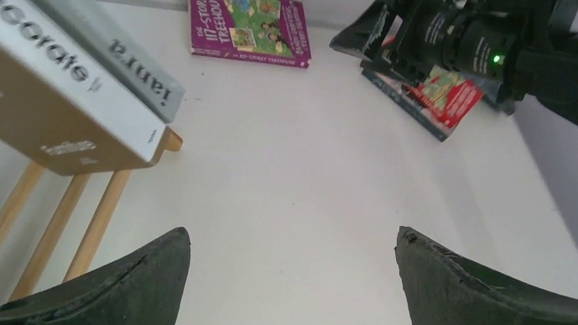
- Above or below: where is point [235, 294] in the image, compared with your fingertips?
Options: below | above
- below
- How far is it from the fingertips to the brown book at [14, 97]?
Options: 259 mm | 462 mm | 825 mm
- 259 mm
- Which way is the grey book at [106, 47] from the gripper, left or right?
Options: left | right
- left
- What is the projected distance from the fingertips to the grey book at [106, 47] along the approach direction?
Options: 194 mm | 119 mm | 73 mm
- 194 mm
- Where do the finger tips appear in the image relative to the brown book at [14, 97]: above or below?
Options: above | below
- below
